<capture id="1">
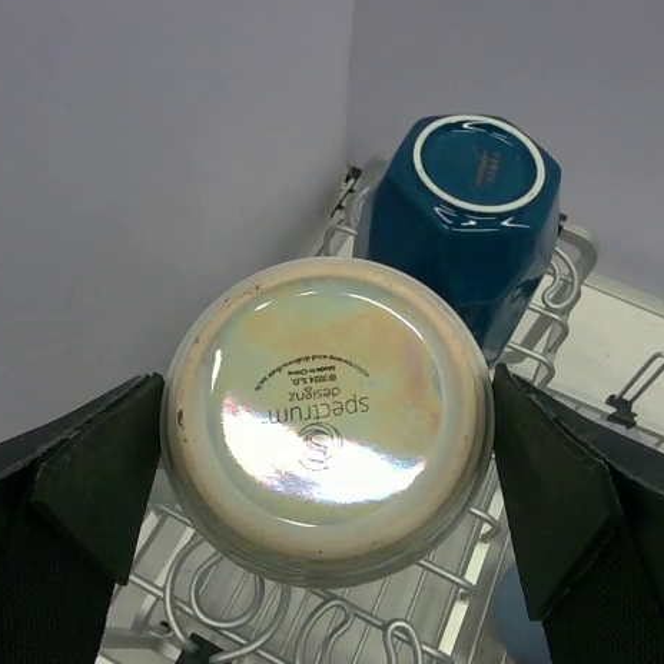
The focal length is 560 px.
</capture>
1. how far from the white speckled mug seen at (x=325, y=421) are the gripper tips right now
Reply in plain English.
From the end effector fingertips to the white speckled mug seen at (x=325, y=421) it is 1.3 cm.
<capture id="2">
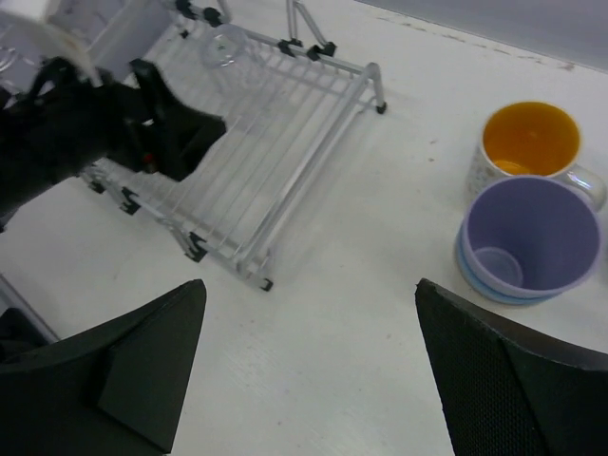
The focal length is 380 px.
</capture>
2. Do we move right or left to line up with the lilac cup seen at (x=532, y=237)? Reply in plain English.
To center on the lilac cup seen at (x=532, y=237), the arm must translate right.
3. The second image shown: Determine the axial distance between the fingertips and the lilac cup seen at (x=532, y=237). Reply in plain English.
Projected onto the approach axis, the distance from the fingertips to the lilac cup seen at (x=532, y=237) comes to 11.5 cm.
